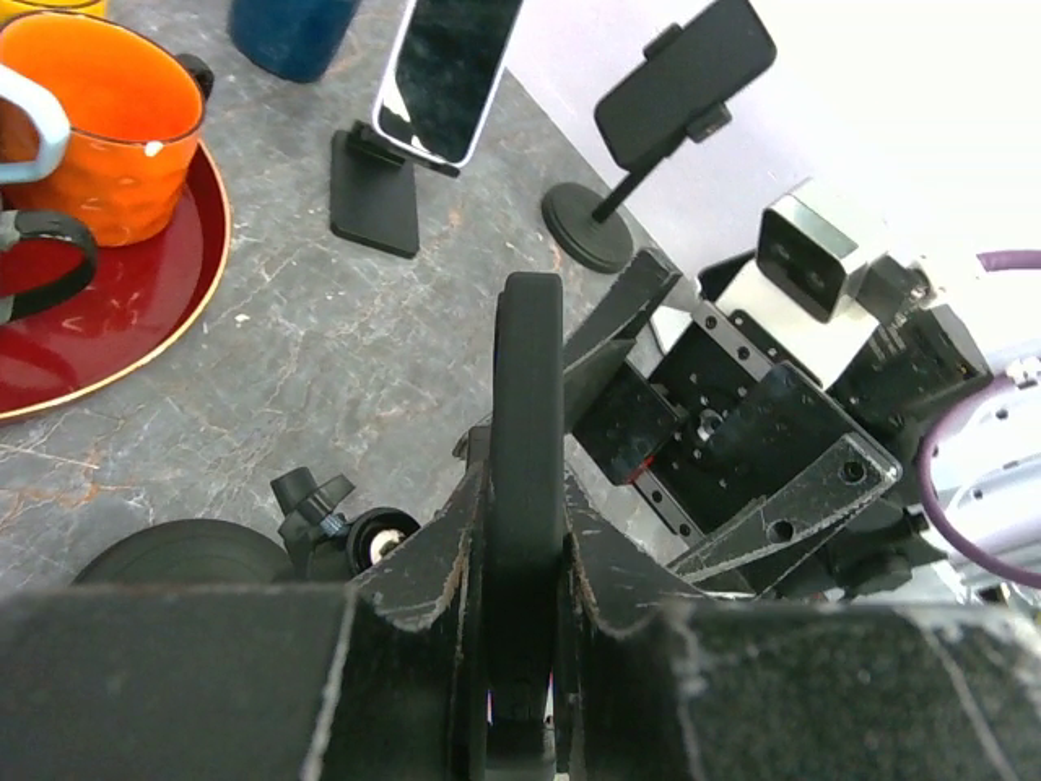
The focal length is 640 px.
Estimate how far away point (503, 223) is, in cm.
59.8
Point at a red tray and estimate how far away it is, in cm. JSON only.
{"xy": [153, 285], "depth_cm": 36.3}
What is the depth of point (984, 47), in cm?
56.5
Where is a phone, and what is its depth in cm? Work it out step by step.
Location: (443, 74)
Endpoints: (391, 56), (495, 89)
Size in pixels = sqrt((495 - 391)^2 + (89 - 56)^2) = 109 px
Actual size ≈ 7.4 cm
Depth = focal length * actual size / size in pixels = 640 * 7.4 / 109 = 43.4 cm
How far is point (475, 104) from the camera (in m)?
0.447
